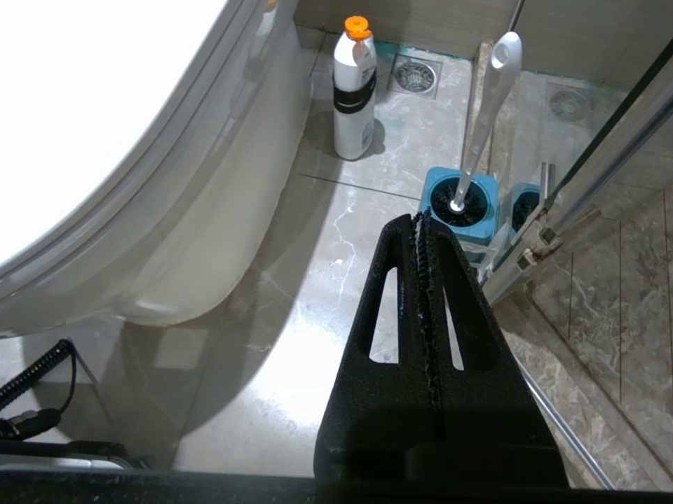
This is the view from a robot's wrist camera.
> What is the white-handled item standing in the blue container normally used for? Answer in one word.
Cleaning
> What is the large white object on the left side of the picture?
It is a toilet.
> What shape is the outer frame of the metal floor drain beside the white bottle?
The drain's outer frame is square.
> distance from camera to the orange cap @ x=357, y=27? (in inches) No need to be exact. Just the number.
23
> For the point at x=92, y=104 and the point at x=602, y=393, whose distance to the camera is larger?
point at x=602, y=393
> Can you measure the orange cap @ x=357, y=27 to the holder @ x=459, y=207? (in inches) No need to be exact. Just the number.
10
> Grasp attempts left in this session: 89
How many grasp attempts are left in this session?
89 grasp attempts
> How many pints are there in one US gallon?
There are 8 US pints in one US gallon.
> Find the real distance, not the image one, between the point at x=92, y=104 and the point at x=602, y=393. (in inches) No need to be exact. Just the number.
27
